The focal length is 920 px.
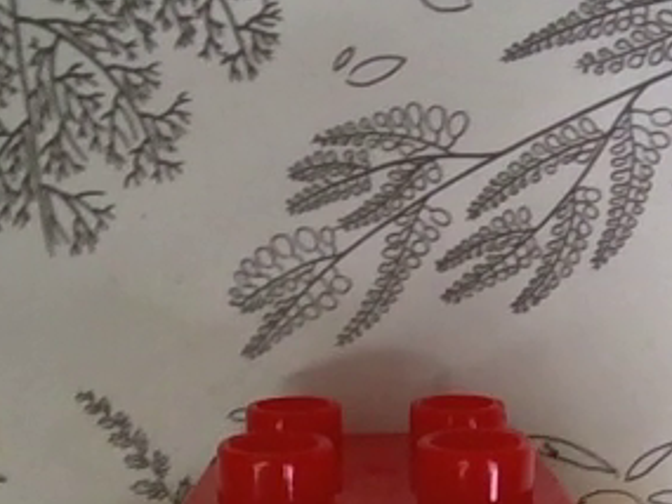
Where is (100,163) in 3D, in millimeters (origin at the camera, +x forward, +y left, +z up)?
(102, 26, 9)

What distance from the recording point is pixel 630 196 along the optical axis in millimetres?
95

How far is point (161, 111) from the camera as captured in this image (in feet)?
0.330

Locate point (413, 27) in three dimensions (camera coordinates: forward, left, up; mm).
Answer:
(97, -8, 23)

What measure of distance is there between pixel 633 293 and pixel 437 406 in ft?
0.083

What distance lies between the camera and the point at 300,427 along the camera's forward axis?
0.275 ft

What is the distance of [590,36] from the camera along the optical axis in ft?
0.311

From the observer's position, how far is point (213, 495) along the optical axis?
0.076 m

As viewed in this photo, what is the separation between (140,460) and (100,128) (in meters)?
0.037

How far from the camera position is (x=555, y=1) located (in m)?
0.095

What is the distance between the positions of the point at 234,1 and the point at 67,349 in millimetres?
42

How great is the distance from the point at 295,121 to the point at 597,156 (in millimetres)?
32

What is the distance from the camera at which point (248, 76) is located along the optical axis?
0.099m

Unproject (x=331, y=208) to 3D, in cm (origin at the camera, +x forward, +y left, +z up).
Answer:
(9.8, 0.0, 0.5)

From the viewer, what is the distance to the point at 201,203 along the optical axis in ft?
0.329

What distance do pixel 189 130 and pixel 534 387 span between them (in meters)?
0.046

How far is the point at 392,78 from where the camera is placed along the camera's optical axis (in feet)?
0.319
